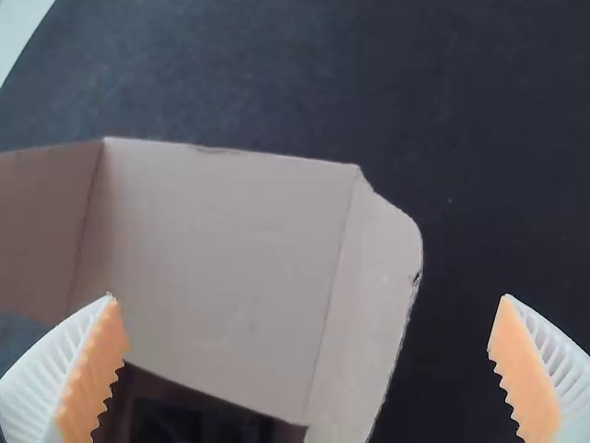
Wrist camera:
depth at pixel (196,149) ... 27 cm
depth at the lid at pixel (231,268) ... 25 cm
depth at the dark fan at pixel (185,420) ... 31 cm
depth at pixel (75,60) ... 52 cm
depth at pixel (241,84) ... 43 cm
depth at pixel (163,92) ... 45 cm
